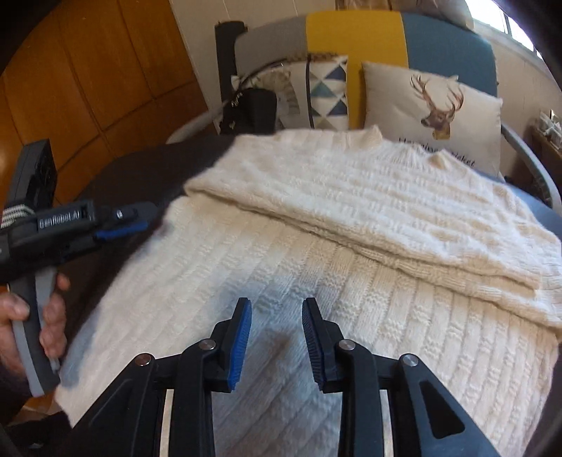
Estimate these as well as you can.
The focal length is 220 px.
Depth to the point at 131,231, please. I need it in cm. 15.3 cm
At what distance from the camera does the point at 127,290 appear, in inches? 6.9 in
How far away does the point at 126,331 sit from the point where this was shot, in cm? 14.7 cm
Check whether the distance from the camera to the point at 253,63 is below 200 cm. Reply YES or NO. YES
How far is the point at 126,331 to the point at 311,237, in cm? 18.6 cm
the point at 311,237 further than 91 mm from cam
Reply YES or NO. YES
